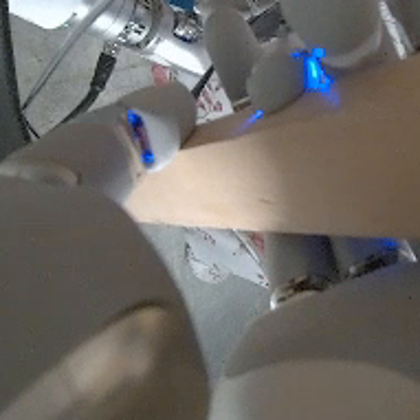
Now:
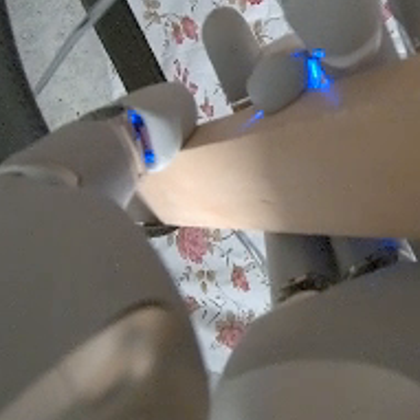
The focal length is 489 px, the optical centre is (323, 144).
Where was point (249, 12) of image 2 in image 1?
out of view
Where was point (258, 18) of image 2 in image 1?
out of view
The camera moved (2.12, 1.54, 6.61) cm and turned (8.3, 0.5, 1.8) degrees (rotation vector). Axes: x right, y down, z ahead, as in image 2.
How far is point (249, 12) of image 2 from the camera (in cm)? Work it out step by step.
Same point in image 1: out of view, so can't triangulate
Depth ≈ 67.5 cm
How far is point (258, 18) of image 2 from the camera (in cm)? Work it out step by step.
Same point in image 1: out of view, so can't triangulate
Depth ≈ 66.9 cm
